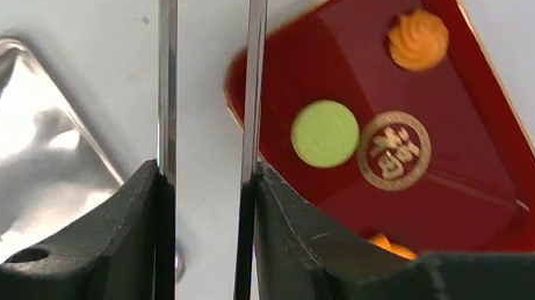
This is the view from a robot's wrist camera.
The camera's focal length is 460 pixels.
> fingertips—the round green cookie at pixel (325,131) distance? A rough figure will do. Answer in a sentence.
Distance is 17 cm.
> Quick one: lateral offset from the jaws to the red rectangular tray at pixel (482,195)? A rough figure will do. Tell me briefly.
Something like 20 cm right.
> How far apart are the fingertips and the round orange cookie at pixel (418,39)? A rough figure will do. Answer in a sentence.
It measures 21 cm.
> Going 6.5 cm along the direction the fingers point: short of the red rectangular tray still? Answer yes or no.
yes
